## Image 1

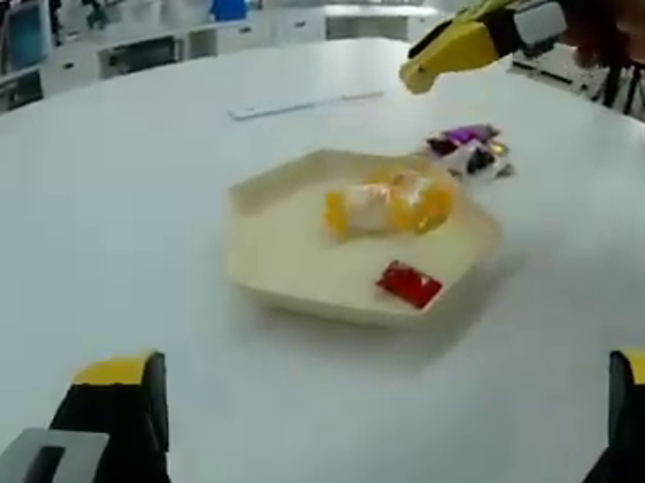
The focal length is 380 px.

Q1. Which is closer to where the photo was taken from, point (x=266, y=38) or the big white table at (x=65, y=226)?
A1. The big white table at (x=65, y=226).

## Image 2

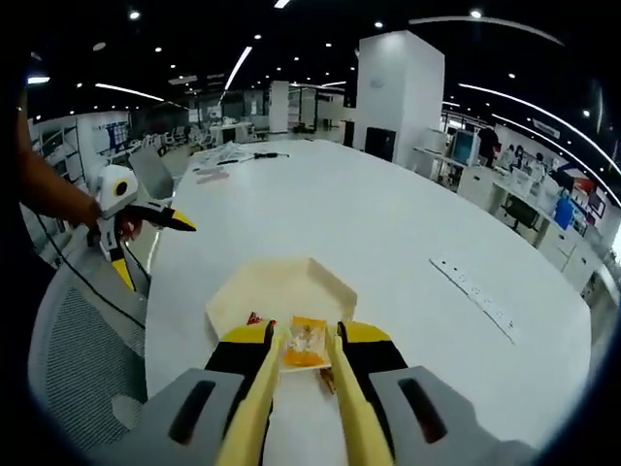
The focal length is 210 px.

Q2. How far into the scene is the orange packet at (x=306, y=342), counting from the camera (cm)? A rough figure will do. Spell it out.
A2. Twenty-three centimetres.

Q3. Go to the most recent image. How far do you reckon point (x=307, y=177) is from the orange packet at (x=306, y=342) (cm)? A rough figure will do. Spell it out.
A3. Seventy centimetres.

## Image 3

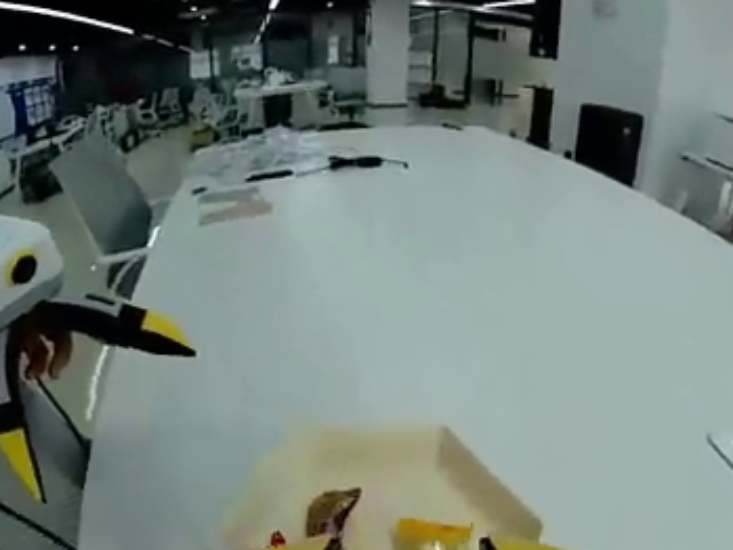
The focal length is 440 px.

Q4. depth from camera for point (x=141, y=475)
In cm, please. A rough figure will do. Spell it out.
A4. Thirty-two centimetres.

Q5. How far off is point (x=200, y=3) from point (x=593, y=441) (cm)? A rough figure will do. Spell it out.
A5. Seven hundred sixty-seven centimetres.

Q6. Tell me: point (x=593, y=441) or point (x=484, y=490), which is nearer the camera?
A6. Point (x=484, y=490).

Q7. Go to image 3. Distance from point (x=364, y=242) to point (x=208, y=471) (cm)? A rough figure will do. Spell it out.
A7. Forty-six centimetres.

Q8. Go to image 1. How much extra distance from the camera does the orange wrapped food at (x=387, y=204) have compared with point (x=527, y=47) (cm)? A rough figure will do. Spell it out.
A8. Eleven centimetres.

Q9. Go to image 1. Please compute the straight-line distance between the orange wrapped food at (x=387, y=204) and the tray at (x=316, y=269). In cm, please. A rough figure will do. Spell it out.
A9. Eight centimetres.

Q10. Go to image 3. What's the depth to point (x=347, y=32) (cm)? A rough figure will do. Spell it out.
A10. Six hundred twenty-eight centimetres.

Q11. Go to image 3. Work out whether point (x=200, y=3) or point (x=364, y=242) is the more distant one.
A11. Point (x=200, y=3).

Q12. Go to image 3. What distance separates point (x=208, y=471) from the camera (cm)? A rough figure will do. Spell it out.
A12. Thirty-three centimetres.

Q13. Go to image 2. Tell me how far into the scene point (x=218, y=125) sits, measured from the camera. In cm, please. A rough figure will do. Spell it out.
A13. Four hundred sixty-eight centimetres.

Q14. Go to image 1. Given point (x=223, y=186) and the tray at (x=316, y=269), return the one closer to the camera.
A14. The tray at (x=316, y=269).

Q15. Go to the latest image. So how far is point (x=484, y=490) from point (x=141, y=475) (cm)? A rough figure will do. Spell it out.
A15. Twenty-nine centimetres.

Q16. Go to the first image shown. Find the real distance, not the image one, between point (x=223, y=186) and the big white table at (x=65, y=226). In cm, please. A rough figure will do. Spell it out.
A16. Eighteen centimetres.

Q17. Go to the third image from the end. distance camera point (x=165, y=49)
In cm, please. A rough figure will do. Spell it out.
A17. Two hundred eighty-one centimetres.

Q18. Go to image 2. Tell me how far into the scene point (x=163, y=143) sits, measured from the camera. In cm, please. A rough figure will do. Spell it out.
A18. Four hundred eighty-one centimetres.

